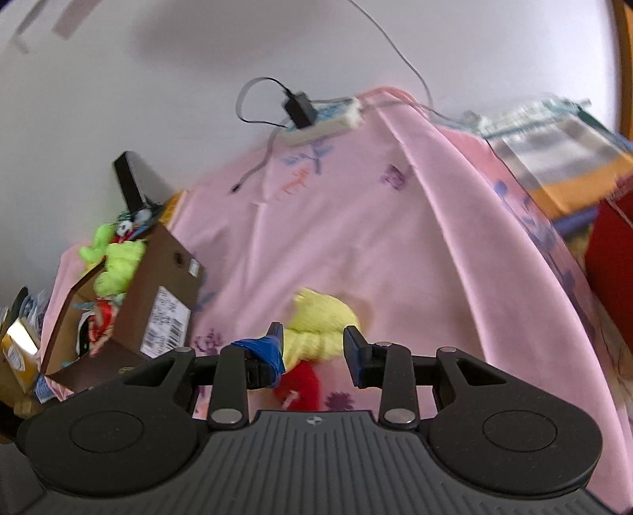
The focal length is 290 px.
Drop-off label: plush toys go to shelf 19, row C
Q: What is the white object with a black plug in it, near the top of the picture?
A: A power strip
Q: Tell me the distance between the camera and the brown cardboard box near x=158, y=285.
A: 0.334 m.
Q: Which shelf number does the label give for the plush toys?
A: Shelf 19
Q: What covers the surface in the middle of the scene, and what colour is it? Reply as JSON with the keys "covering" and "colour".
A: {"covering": "cloth", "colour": "pink"}
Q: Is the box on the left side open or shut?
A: Open
